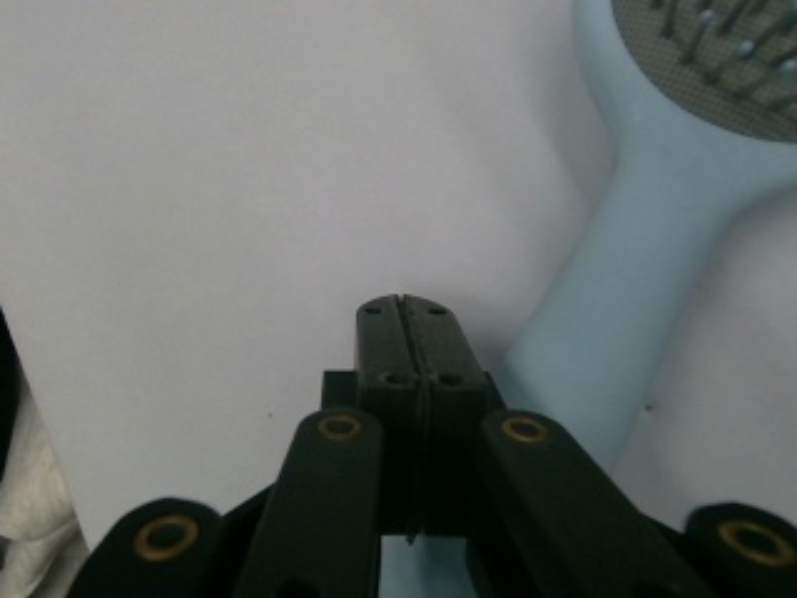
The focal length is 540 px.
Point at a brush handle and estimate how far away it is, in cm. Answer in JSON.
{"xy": [586, 352], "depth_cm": 9.7}
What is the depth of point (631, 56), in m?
0.098
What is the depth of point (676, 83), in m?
0.097
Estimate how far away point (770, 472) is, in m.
0.099
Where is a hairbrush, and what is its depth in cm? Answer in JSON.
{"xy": [733, 80], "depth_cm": 9.3}
